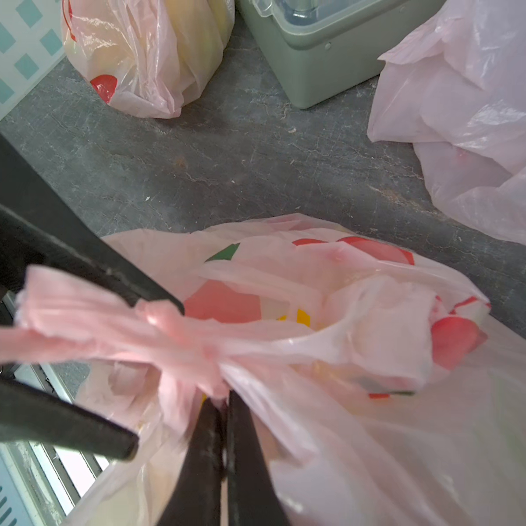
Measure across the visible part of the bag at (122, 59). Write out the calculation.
Actual size ≈ 17.9 cm
Edge pixels: (69, 59), (221, 59)
Size in the image = 221 - 69 = 152 px
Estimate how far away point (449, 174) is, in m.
0.257
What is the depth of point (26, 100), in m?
0.479
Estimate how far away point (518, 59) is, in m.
0.181
